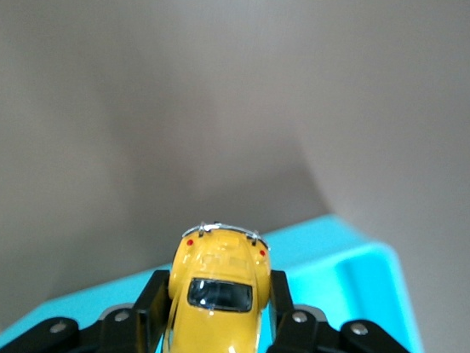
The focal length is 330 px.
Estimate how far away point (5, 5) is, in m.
0.27
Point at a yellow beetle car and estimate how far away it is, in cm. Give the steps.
Position in the image: (220, 270)
Opposite edges: (169, 295), (265, 306)
Apparent size = √((265 − 169)² + (306 − 295)²) = 97 px
Actual size ≈ 4.2 cm
Distance = focal length × actual size ÷ apparent size = 330 × 4.2 ÷ 97 = 14.3 cm
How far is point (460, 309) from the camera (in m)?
0.31
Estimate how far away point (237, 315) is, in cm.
13.3
